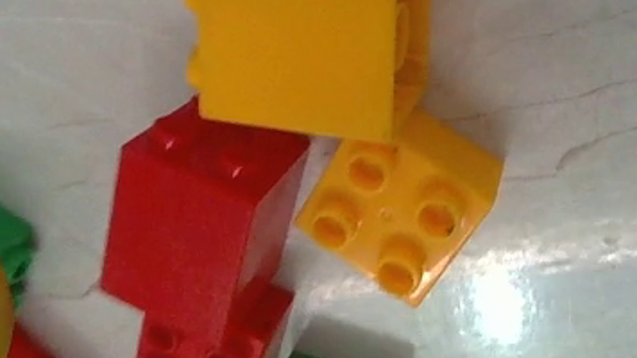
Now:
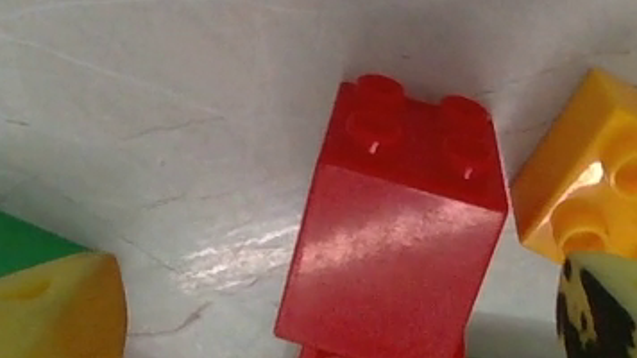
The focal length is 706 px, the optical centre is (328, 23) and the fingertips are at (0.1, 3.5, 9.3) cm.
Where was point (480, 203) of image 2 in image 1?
[241, 195]
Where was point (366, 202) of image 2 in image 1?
[160, 188]
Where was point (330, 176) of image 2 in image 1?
[133, 165]
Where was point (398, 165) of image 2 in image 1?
[185, 160]
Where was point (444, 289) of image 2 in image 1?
[219, 267]
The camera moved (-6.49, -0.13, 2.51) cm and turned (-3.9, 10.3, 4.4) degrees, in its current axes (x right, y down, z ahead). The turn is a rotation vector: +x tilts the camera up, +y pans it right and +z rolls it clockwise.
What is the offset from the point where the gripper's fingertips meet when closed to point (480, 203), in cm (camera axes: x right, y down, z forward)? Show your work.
Same point in image 1: (241, 195)
Lens distortion: small
With the camera's turn undone = (241, 195) rotated by (3.9, -10.3, -4.4) degrees = (122, 161)
Shift in x = 122 − 480 = -358 px
Pixels from centre = 122 − 328 = -206 px
Depth = (focal length × move right − pixels from centre × move ahead) / shift = (706 × (-6.49) − (-206) × 2.51) / (-358) = (-4581.94 − (-517.06)) / (-358) = -4064.88 / (-358) = 11.4 cm
Right of the camera = (x − centre x) × depth / focal length = (480 − 328) × 11.4 / 706 = 2.5 cm
Down from the camera = (y − centre y) × depth / focal length = (203 − 23) × 11.4 / 706 = 2.9 cm
From the fingertips = (right, down, depth) − fingertips = (2.5, 2.9, 11.4) − (0.1, 3.5, 9.3) = (2.4, -0.6, 2.1) cm
Between the fingers? no
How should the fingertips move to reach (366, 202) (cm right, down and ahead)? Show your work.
Same point in image 1: (160, 188)
Lens distortion: small
With the camera's turn undone = (160, 188) rotated by (3.9, -10.3, -4.4) degrees = (34, 164)
Shift in x = 34 − 366 = -332 px
Pixels from centre = 34 − 328 = -294 px
Depth = (focal length × move right − pixels from centre × move ahead) / shift = (706 × (-6.49) − (-294) × 2.51) / (-332) = (-4581.94 − (-737.94)) / (-332) = -3844 / (-332) = 11.6 cm
Right of the camera = (x − centre x) × depth / focal length = (366 − 328) × 11.6 / 706 = 0.6 cm
Down from the camera = (y − centre y) × depth / focal length = (202 − 23) × 11.6 / 706 = 2.9 cm
From the fingertips = (right, down, depth) − fingertips = (0.6, 2.9, 11.6) − (0.1, 3.5, 9.3) = (0.5, -0.6, 2.3) cm
Between the fingers? no
